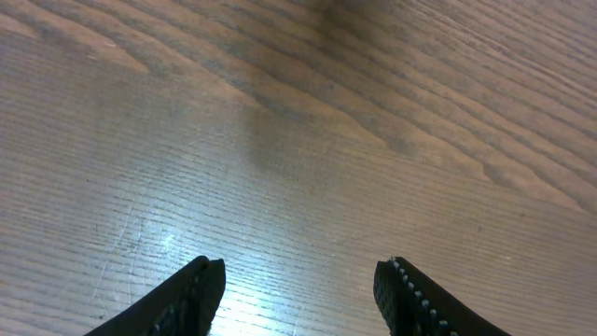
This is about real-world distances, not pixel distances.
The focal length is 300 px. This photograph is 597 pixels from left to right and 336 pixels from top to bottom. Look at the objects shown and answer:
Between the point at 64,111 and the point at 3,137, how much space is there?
37mm

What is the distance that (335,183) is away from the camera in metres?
0.21

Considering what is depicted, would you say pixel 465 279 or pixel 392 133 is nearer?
pixel 392 133

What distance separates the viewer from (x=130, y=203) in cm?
19.2

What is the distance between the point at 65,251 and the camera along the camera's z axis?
0.623 ft

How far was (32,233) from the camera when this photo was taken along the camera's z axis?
186mm

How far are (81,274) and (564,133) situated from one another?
0.36 meters

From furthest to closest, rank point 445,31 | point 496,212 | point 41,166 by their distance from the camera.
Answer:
point 496,212 > point 445,31 > point 41,166

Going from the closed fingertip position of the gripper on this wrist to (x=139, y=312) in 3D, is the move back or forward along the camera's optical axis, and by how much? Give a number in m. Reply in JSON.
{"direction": "back", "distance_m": 0.035}

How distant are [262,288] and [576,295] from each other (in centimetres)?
26.6

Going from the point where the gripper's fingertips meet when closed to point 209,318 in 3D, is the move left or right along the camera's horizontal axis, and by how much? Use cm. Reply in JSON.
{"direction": "left", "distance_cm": 2.1}

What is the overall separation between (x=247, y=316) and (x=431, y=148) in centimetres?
17.8

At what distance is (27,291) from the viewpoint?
0.19 meters

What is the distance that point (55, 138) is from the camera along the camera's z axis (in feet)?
0.59

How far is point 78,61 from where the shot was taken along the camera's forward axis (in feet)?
0.58

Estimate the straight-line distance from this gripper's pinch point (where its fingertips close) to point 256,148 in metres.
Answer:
0.12

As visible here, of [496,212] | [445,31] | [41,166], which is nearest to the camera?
[41,166]

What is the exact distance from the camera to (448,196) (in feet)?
0.74

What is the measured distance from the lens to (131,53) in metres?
0.18

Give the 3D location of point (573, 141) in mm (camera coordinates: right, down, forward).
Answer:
(214, -21, 235)

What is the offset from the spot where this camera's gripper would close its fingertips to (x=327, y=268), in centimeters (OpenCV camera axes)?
(2.1, 3.8, 12.3)

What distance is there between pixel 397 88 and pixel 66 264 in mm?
246

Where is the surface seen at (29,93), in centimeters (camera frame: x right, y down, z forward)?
(-15.9, -4.4, 17.6)

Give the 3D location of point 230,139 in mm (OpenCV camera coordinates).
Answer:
(-45, -19, 196)

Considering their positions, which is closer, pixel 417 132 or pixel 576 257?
pixel 417 132

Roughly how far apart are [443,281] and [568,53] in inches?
7.72
